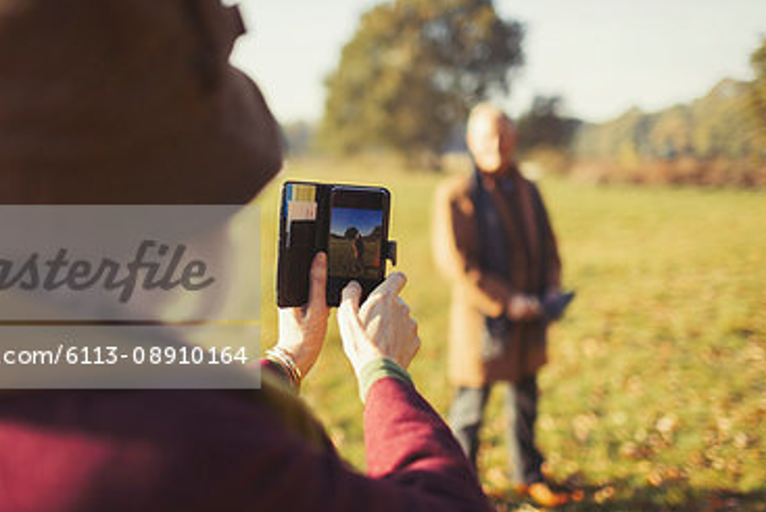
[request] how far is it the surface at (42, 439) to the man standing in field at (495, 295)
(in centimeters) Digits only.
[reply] 269.1
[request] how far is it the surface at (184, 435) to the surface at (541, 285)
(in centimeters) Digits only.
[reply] 280.7
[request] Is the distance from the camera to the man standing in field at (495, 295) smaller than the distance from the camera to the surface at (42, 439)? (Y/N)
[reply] N
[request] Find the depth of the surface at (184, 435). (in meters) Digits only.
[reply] 0.907
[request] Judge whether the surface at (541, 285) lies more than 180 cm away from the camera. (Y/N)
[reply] Y
